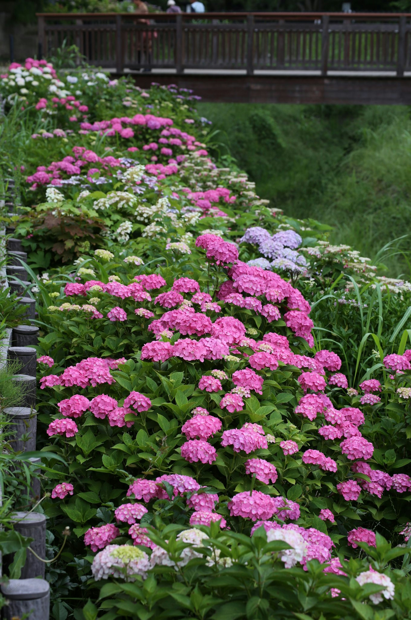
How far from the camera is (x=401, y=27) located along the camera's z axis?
10.7 meters

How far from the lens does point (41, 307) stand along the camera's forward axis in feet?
11.2

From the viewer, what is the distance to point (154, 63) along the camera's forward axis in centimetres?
1146

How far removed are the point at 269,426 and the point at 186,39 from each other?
10.4 meters

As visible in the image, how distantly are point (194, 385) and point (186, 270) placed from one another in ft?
4.17

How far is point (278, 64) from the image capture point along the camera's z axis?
1098cm

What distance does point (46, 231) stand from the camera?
4.27 m

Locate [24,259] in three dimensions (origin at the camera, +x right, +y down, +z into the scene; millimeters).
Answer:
(-1175, -325, 3818)

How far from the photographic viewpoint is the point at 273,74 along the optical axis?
11.0 meters

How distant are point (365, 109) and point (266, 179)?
4.05 m

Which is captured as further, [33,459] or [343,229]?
[343,229]

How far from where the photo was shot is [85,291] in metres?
3.27

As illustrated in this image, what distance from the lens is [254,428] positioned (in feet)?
7.45

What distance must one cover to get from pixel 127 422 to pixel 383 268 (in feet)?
11.1

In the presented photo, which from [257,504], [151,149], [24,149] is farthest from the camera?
[151,149]

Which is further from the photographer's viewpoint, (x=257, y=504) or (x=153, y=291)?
(x=153, y=291)

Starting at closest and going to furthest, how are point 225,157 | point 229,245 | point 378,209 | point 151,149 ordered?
point 229,245 → point 151,149 → point 225,157 → point 378,209

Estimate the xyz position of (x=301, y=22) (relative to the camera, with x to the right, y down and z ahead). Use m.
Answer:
(2.74, -8.21, 16.83)

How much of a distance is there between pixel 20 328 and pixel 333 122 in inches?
570

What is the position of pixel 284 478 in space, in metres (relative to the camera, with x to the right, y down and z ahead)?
(0.32, 0.68, 2.40)

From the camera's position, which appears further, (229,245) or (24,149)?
(24,149)

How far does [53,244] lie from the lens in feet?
13.9

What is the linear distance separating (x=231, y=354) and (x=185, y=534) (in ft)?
3.79
